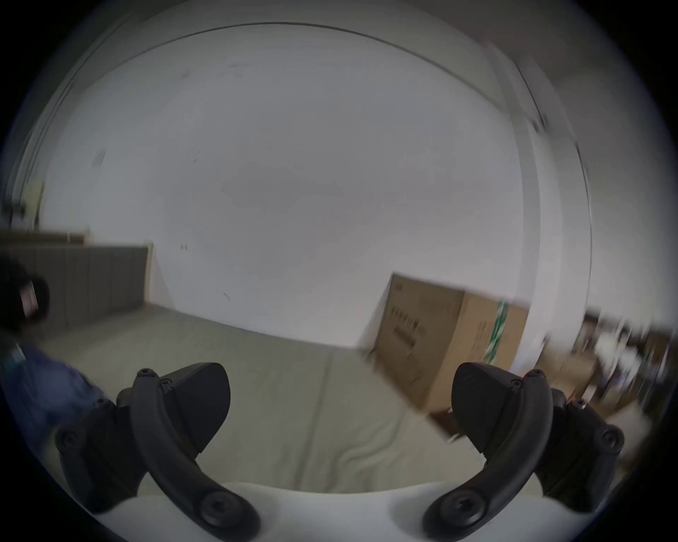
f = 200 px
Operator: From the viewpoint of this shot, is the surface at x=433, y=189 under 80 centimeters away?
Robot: No
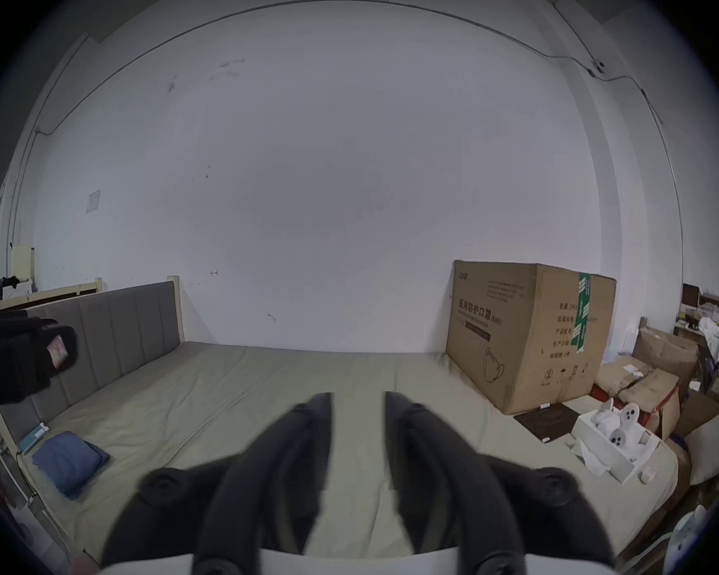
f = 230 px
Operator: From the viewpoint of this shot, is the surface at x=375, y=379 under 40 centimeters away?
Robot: No
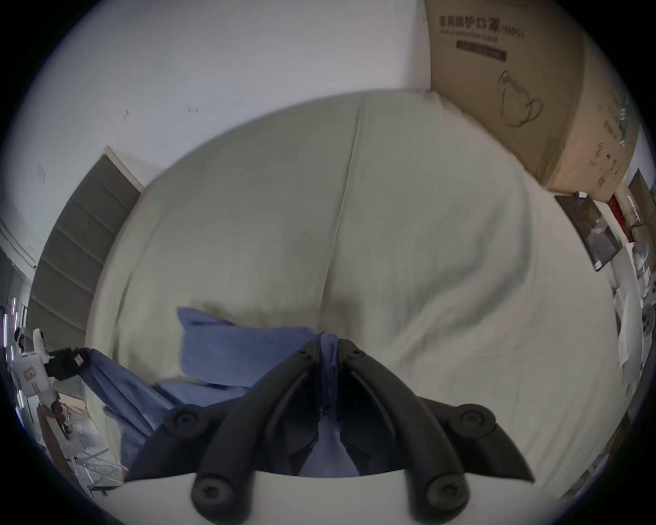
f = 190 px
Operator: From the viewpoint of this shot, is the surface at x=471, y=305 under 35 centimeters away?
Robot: Yes
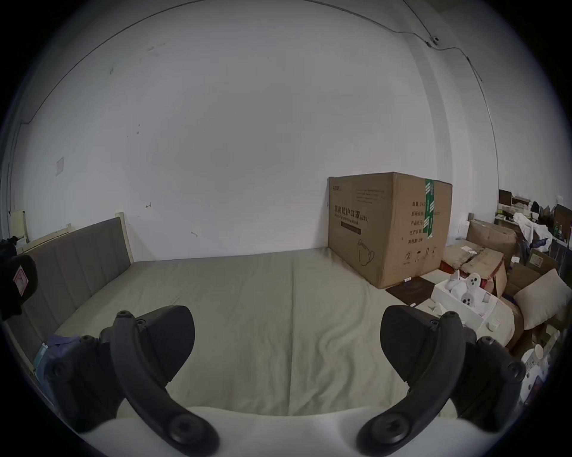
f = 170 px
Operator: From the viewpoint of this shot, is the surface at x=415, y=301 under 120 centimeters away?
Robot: Yes
